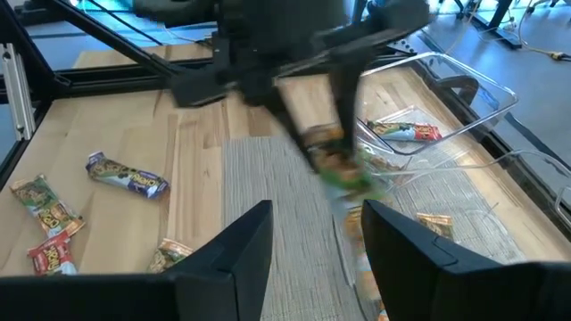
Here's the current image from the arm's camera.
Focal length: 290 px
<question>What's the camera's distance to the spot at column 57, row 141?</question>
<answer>Approximately 46 cm.</answer>
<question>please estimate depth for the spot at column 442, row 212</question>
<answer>Approximately 39 cm.</answer>
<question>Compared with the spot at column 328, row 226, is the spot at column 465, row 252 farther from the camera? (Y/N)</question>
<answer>N.</answer>
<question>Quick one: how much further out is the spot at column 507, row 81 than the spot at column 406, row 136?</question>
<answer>Approximately 177 cm.</answer>
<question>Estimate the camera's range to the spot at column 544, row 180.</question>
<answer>Approximately 41 cm.</answer>
